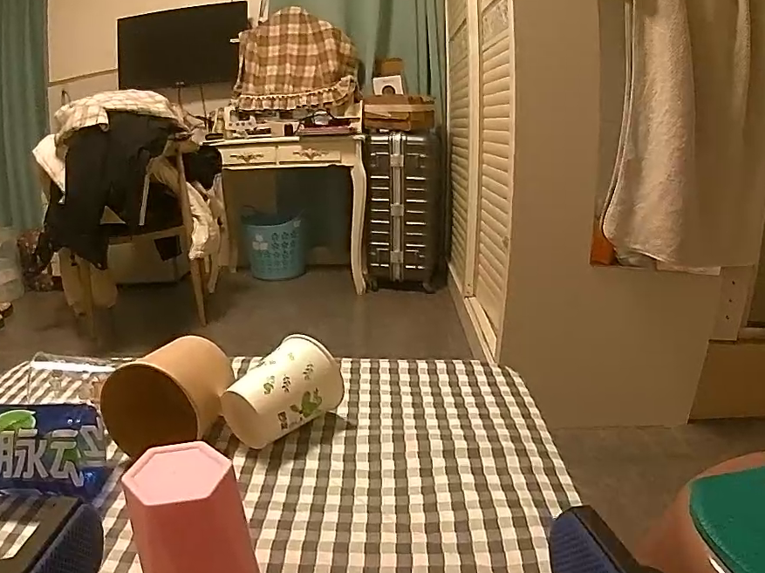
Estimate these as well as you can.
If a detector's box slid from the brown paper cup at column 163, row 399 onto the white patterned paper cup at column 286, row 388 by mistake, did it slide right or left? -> right
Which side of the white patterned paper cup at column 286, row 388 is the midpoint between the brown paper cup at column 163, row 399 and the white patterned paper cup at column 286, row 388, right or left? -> left
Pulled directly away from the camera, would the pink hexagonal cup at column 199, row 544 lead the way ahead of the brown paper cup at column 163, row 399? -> no
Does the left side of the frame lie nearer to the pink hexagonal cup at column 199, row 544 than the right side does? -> yes
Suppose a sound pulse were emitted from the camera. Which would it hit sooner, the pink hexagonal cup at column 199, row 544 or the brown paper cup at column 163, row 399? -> the pink hexagonal cup
